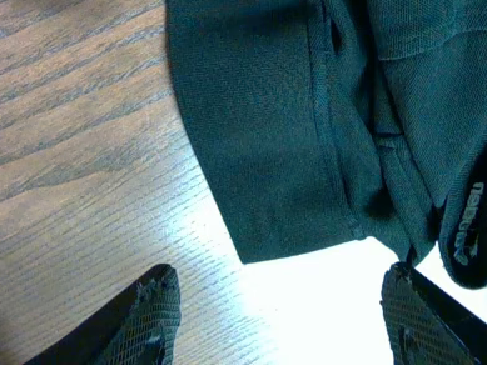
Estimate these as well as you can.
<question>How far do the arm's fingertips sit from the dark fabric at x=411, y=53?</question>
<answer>about 10.7 cm</answer>
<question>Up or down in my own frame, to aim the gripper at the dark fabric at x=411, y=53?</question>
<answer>up</answer>
